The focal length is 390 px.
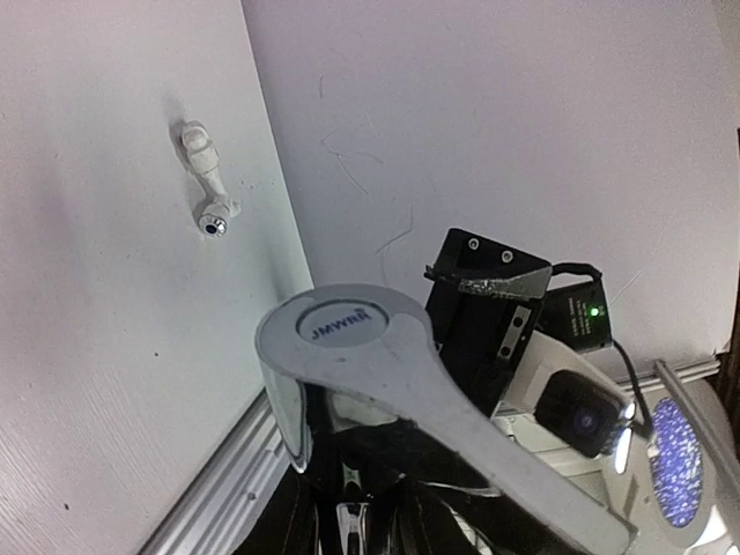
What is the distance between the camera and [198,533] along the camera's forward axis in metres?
0.347

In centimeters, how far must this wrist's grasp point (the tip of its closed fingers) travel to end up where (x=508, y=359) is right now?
14.9

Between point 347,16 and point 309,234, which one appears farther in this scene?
point 309,234

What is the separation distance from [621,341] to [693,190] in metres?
0.360

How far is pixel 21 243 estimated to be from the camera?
0.789 ft

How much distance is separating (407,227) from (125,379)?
1.879ft

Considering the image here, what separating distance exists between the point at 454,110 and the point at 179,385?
24.71 inches

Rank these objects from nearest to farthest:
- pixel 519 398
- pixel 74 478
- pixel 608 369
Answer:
pixel 519 398 → pixel 74 478 → pixel 608 369

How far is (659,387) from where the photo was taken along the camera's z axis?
2.271 ft

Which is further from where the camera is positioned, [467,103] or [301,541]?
[467,103]

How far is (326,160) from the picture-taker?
0.750m

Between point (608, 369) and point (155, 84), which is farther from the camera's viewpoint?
point (608, 369)

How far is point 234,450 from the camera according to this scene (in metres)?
0.449

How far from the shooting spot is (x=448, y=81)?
65.4 cm

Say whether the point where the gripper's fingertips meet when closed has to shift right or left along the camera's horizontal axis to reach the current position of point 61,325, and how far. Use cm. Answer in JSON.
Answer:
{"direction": "left", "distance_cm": 25.8}

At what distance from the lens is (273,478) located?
50.8cm

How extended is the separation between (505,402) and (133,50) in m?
0.533

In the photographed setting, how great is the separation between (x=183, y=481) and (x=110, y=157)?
0.360 metres

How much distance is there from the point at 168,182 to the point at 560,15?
714 mm

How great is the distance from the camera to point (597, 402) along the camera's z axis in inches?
6.87

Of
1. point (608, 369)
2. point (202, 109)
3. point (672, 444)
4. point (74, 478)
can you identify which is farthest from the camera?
point (672, 444)

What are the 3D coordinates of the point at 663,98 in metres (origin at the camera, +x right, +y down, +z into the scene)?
(0.581, -0.330, 0.551)

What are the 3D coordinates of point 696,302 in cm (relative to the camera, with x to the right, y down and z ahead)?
(74.4, 7.0, 64.9)

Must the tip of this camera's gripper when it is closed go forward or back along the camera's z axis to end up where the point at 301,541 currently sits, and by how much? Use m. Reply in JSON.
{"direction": "back", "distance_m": 0.033}

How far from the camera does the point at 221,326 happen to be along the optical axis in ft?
1.622

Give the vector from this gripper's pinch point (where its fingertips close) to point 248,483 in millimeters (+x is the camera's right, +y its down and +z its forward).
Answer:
(-148, 228, 359)

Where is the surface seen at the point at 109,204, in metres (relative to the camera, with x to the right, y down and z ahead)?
(-0.256, -0.068, 0.342)
